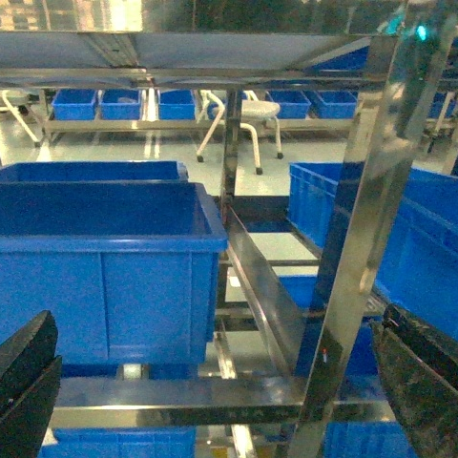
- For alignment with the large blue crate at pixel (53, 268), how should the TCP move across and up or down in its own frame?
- left: 149 mm; down: 171 mm
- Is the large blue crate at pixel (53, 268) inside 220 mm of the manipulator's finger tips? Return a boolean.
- false
